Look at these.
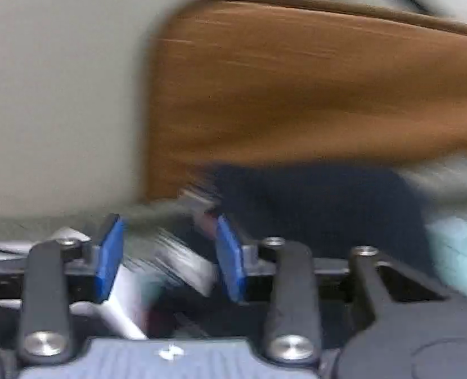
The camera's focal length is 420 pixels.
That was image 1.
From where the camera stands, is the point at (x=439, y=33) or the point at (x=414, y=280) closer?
The nearer one is the point at (x=414, y=280).
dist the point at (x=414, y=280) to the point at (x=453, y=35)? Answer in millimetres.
250 mm or so.
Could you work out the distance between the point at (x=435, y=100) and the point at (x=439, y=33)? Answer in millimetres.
approx 49 mm
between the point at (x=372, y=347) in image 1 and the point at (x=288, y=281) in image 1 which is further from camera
I'd go with the point at (x=288, y=281) in image 1.
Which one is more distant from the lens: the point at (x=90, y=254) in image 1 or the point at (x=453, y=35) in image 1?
The point at (x=453, y=35) in image 1, it's more distant.
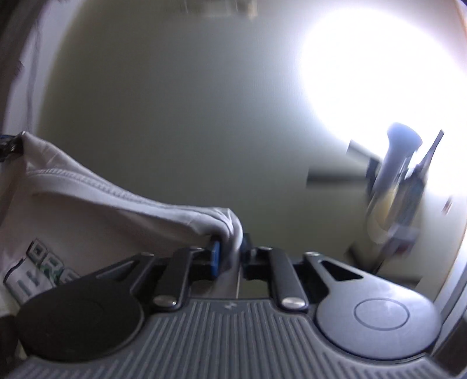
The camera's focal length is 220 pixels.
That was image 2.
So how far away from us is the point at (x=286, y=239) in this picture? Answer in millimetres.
It's 464 mm away.
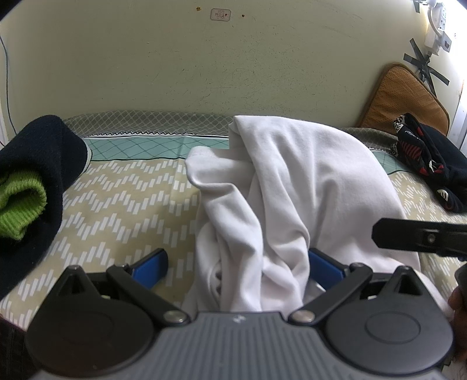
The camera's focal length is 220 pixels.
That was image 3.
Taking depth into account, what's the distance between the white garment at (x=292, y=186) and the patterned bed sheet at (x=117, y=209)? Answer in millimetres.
~157 mm
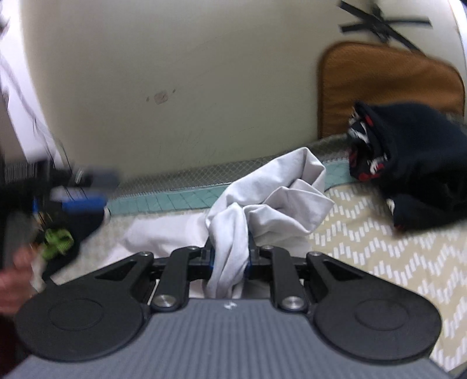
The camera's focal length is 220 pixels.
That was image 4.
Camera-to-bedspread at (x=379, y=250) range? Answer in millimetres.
Around 201 mm.
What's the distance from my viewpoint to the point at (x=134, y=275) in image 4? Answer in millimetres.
Depth: 70 mm.
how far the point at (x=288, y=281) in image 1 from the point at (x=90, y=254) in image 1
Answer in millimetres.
Just about 47 mm.
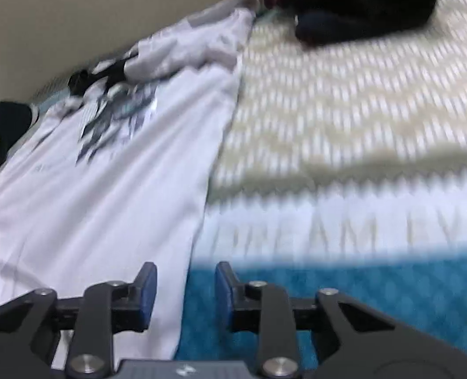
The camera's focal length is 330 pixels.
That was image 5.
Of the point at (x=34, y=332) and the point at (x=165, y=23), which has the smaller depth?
The point at (x=34, y=332) sits closer.
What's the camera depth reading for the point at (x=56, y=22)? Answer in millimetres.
Approximately 563 mm.
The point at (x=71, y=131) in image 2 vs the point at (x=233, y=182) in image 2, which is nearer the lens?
The point at (x=233, y=182) in image 2 is the nearer one.
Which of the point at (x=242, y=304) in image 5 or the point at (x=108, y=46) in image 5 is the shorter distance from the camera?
It looks like the point at (x=242, y=304) in image 5 is nearer.
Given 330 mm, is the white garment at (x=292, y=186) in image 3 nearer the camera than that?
yep
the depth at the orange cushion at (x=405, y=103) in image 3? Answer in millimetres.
363 mm or so.
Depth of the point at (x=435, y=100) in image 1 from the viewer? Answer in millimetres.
Roughly 281 mm from the viewpoint.
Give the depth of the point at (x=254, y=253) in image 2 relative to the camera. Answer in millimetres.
I'd say 106 mm.
